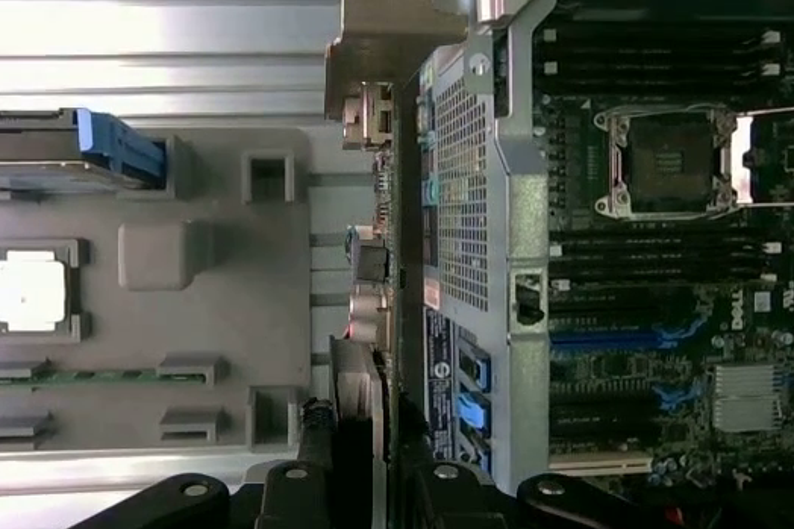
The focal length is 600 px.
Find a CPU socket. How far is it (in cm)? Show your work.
Location: (667, 149)
Opposite edges: (609, 163), (729, 163)
Span in pixels = 729 - 609 = 120 px
Actual span ≈ 8.0 cm
Depth = focal length × actual span / span in pixels = 600 × 8.0 / 120 = 40.0 cm
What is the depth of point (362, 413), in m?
0.140
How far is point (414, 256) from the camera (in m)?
0.386
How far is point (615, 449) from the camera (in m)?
0.393
